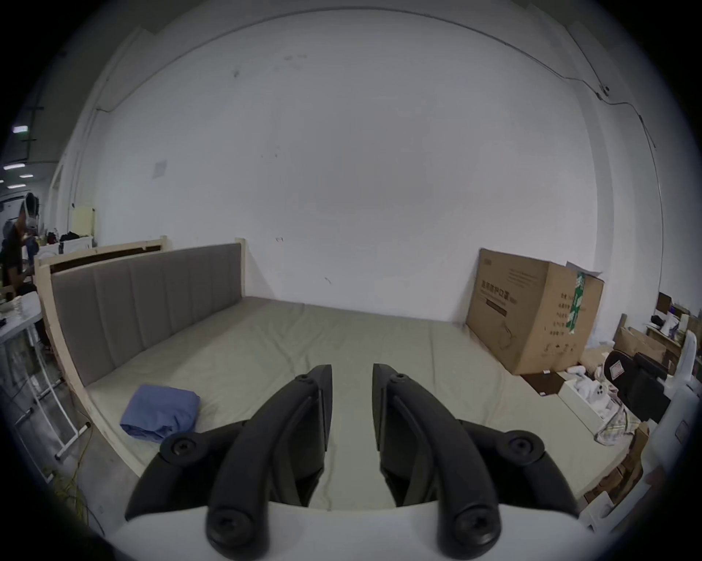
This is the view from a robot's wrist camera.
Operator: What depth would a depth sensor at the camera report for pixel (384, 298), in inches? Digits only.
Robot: 49.5
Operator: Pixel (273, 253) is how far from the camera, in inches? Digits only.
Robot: 49.4
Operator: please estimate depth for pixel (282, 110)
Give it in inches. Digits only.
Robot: 41.0
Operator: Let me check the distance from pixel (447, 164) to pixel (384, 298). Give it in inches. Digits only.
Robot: 36.3
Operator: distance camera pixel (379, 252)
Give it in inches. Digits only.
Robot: 47.3
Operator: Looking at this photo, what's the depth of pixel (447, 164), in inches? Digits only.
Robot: 41.3
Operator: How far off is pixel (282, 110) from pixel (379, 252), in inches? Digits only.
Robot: 46.5
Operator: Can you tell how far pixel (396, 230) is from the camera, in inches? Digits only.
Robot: 45.9
